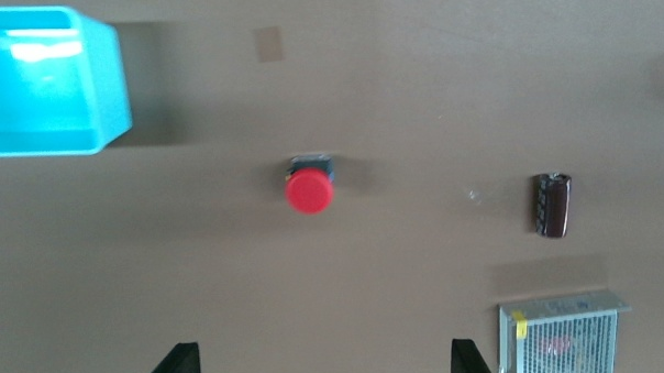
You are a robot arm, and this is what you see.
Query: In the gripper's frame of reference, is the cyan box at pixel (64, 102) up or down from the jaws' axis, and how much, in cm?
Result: 12.2 cm up.
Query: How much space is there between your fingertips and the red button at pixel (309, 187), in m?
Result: About 0.200 m.
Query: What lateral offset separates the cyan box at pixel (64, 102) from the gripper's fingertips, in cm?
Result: 26.0 cm to the left.
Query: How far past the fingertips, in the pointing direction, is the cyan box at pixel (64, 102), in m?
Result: About 0.238 m.
